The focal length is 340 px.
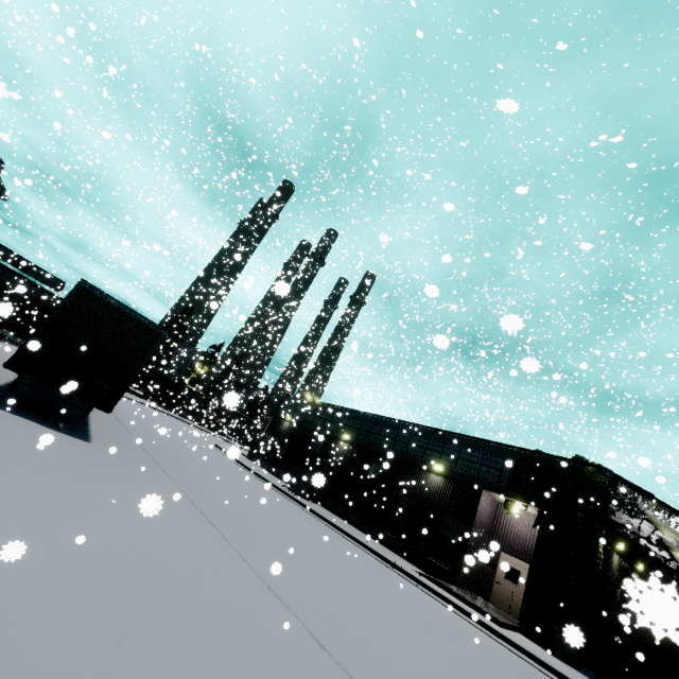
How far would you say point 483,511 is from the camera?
1875 centimetres

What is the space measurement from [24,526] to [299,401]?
30.5 m

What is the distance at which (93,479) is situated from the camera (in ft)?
22.4

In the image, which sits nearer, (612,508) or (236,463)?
(612,508)

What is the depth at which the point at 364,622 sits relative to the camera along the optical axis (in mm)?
7445

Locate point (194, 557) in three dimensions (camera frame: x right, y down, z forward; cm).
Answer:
(-238, 359, 559)

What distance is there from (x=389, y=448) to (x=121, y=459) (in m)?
18.7

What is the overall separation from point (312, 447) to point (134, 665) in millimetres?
28431

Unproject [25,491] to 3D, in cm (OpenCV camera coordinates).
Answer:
(-452, 219, 489)

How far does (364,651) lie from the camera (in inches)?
237

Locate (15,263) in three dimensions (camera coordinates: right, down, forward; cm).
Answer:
(-4991, -1168, 5228)

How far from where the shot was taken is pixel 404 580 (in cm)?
1473

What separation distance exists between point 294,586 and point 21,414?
27.0 feet

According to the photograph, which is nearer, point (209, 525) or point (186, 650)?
point (186, 650)

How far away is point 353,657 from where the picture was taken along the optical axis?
222 inches

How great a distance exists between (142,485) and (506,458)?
59.3 feet

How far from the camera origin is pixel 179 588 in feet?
14.6

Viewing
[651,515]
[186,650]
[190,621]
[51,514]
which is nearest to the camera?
[186,650]

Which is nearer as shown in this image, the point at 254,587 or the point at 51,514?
the point at 51,514

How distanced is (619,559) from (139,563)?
75.2 ft

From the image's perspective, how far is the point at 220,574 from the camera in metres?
5.46

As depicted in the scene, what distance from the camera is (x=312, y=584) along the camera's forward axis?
27.0 ft

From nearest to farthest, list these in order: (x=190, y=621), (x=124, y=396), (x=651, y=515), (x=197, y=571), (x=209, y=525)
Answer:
1. (x=190, y=621)
2. (x=197, y=571)
3. (x=209, y=525)
4. (x=651, y=515)
5. (x=124, y=396)
